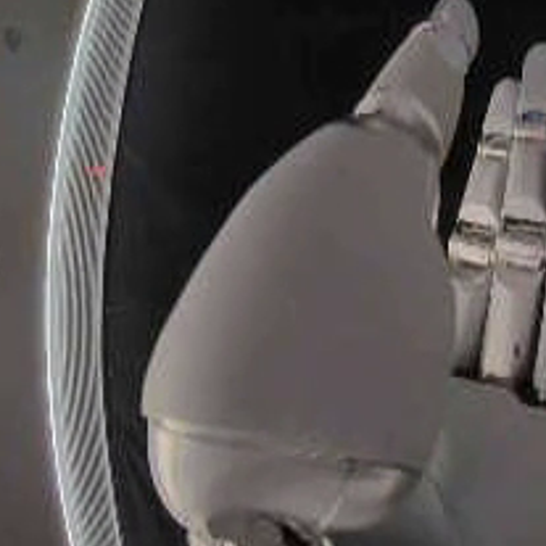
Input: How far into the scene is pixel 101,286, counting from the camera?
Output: around 50.9 in
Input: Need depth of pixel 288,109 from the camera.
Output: around 31.5 in
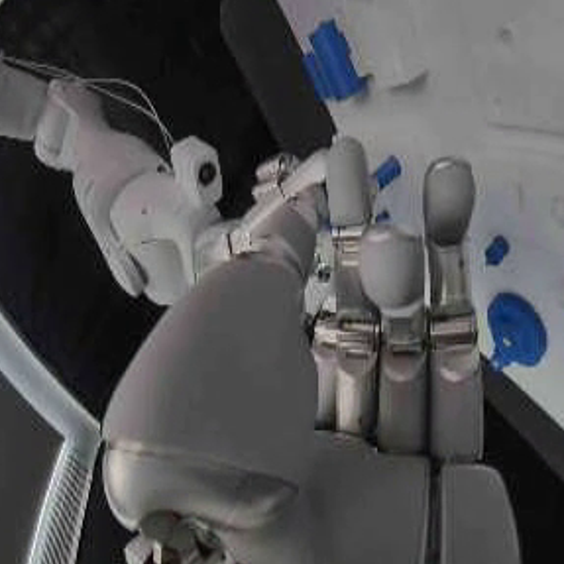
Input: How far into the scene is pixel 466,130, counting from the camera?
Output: around 5.6 in
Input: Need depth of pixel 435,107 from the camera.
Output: around 6.2 in
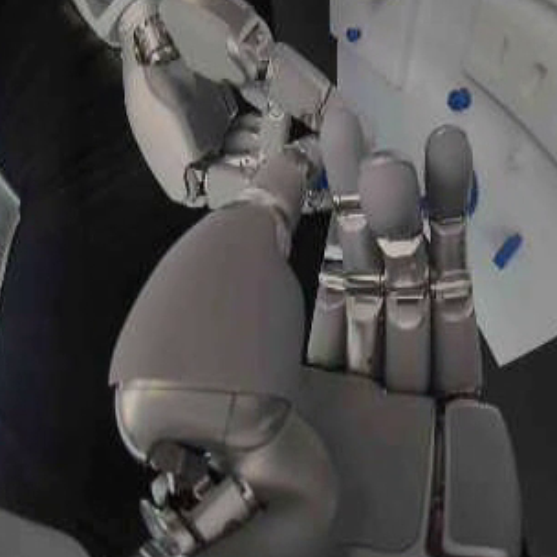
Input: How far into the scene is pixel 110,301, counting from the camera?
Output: around 29.6 in
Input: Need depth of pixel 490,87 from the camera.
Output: around 4.2 in
